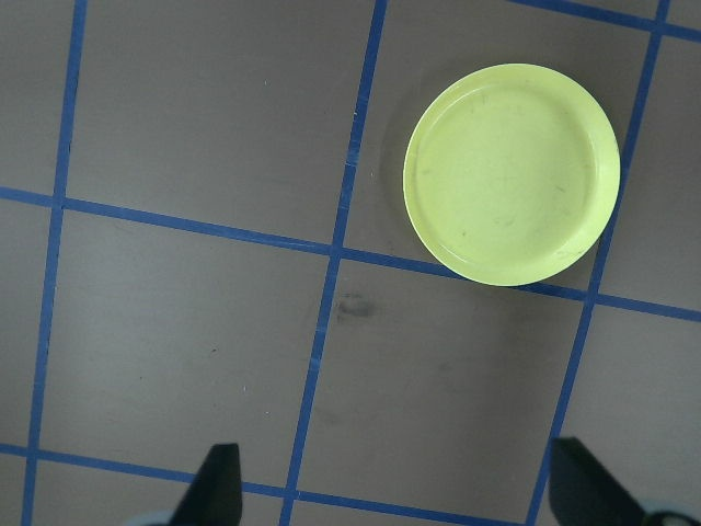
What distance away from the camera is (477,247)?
45.2cm

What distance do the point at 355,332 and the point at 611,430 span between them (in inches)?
10.53

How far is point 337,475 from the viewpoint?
1.603 feet

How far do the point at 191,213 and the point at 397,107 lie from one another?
20.2 cm

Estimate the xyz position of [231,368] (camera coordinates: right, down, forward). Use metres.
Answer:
(-0.114, 0.098, 0.469)

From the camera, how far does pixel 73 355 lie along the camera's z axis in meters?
0.463

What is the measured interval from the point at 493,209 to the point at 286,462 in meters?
0.306

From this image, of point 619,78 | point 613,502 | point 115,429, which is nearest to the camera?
point 613,502

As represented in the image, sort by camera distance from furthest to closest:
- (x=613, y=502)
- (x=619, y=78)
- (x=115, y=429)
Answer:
(x=115, y=429)
(x=619, y=78)
(x=613, y=502)

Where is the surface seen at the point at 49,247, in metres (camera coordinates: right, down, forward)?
(-0.270, -0.014, 0.447)

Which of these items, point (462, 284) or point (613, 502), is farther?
point (462, 284)

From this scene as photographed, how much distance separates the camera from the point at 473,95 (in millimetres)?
430

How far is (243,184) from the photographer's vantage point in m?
0.443

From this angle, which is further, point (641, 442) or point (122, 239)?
point (641, 442)

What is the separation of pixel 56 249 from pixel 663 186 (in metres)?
0.544

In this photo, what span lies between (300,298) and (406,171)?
0.148 metres

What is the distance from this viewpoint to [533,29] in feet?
1.408

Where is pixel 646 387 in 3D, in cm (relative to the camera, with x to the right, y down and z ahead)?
(27.9, 11.9, 48.3)

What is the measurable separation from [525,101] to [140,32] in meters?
0.329

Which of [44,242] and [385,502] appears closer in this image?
[44,242]

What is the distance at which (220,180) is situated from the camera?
1.451 feet

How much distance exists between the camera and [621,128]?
0.444m

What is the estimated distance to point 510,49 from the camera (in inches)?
16.99
